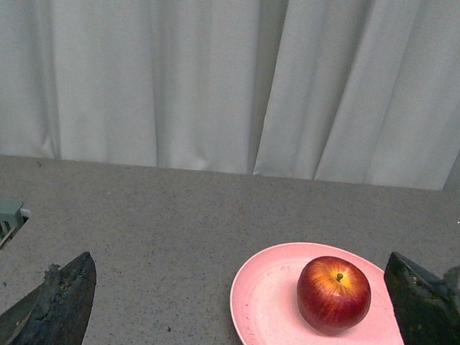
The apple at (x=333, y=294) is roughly 7.7 cm across.
